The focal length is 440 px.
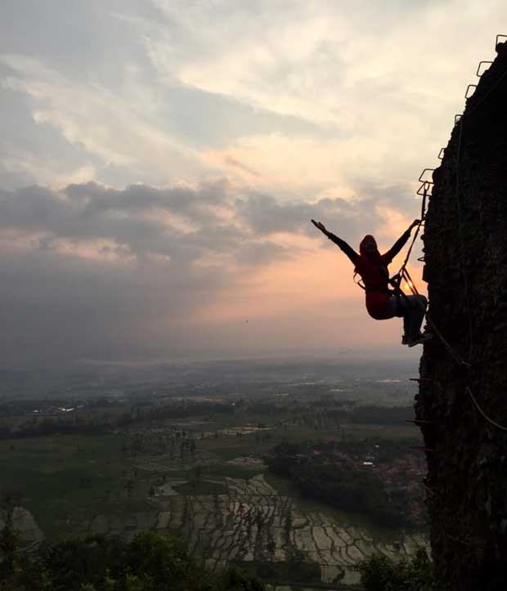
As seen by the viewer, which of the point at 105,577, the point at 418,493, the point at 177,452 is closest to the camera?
the point at 105,577

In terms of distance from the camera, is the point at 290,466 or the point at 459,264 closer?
the point at 459,264

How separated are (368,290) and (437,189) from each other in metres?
1.81

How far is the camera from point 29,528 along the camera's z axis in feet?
137

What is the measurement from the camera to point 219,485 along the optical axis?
180ft

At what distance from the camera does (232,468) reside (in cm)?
6206

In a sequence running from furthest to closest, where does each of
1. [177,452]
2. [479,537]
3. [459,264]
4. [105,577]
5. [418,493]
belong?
1. [177,452]
2. [418,493]
3. [105,577]
4. [459,264]
5. [479,537]

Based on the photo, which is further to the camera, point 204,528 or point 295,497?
point 295,497

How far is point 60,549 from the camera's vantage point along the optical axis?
1054 inches

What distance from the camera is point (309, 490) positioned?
5075cm

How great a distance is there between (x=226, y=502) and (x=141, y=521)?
31.6 ft

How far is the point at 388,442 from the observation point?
70.9m

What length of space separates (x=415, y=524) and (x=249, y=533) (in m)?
15.7

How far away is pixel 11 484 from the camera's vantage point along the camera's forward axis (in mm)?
55781

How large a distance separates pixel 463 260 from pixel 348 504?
156 ft

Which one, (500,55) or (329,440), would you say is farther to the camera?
(329,440)

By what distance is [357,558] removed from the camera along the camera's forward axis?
115 feet

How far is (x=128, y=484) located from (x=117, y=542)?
26235 mm

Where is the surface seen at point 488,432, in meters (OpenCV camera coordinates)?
(2.52, 1.47, 4.69)

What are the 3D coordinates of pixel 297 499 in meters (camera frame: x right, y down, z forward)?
(4.96, 23.17, 49.50)

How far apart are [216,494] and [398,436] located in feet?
135

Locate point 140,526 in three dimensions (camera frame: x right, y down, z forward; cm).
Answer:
(-1084, 2208, 4181)

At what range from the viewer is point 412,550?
35844 mm
